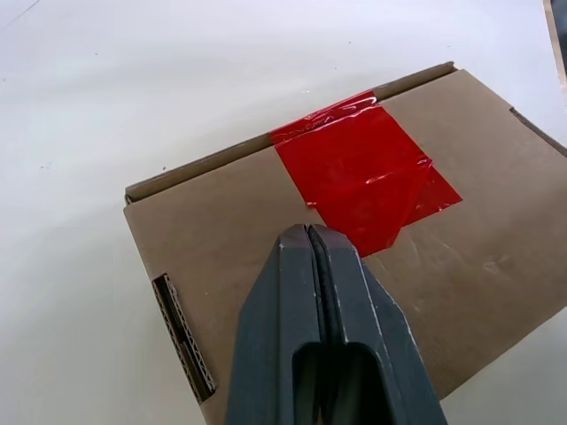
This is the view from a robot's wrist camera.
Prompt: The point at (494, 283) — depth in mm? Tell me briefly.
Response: 98 mm.

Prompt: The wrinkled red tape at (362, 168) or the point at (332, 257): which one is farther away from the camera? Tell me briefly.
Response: The wrinkled red tape at (362, 168).

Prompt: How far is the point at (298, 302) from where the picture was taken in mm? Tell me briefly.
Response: Around 62 mm.

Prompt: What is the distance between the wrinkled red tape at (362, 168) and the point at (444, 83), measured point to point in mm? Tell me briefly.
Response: Around 62 mm.

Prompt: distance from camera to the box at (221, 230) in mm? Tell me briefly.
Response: That's 106 mm.

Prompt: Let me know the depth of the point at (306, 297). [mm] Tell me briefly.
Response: I'd estimate 62 mm.

